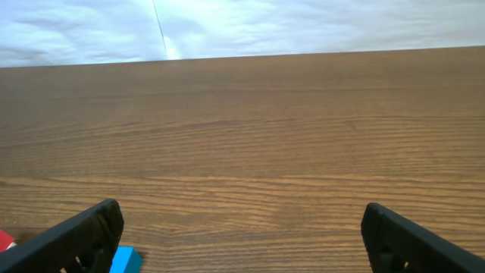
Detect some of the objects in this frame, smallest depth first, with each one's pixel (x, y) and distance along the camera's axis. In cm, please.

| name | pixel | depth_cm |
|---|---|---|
| white plastic sheet | [192, 29] | 57.7 |
| white plastic sheet | [33, 32] | 60.8 |

